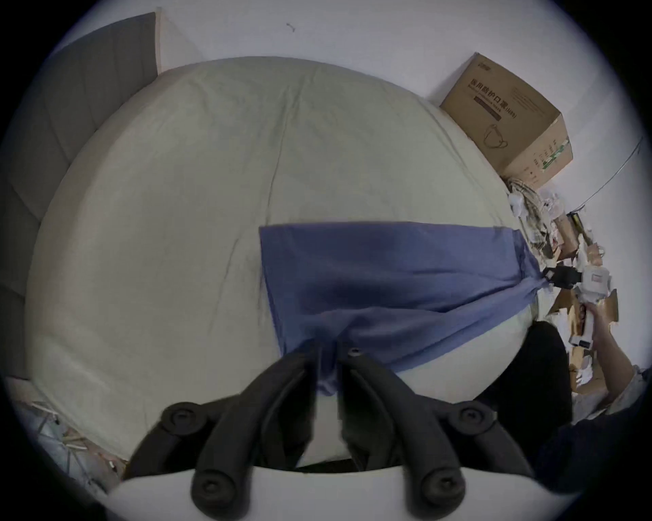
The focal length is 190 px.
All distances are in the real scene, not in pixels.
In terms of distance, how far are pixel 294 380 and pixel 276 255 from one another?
122 millimetres

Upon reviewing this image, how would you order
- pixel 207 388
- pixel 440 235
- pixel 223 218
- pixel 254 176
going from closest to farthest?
pixel 207 388, pixel 223 218, pixel 254 176, pixel 440 235

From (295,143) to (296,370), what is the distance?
277mm

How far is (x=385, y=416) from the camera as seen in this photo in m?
0.05

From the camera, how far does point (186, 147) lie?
0.20 metres

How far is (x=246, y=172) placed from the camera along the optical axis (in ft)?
0.66

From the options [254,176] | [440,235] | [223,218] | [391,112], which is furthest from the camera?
[391,112]

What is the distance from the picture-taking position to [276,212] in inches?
7.51

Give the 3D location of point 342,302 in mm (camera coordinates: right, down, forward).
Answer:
(15, 37, 171)

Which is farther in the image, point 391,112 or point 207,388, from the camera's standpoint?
point 391,112

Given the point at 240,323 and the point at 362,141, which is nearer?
the point at 240,323

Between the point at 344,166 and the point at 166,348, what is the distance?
0.29m

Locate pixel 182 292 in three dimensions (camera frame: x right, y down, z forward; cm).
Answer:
(-12.6, 2.7, 13.8)

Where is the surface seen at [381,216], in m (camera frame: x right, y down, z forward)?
(0.068, -0.055, 0.228)

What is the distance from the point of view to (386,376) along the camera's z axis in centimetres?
6.8

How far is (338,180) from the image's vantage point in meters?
0.23

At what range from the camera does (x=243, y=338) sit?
0.14 m

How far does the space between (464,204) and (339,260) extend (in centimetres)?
31.3

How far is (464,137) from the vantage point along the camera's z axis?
60.8 centimetres

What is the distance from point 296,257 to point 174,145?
0.26 metres

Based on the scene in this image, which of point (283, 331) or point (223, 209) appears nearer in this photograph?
point (283, 331)

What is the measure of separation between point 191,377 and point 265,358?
0.224ft

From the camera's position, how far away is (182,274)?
5.66 inches
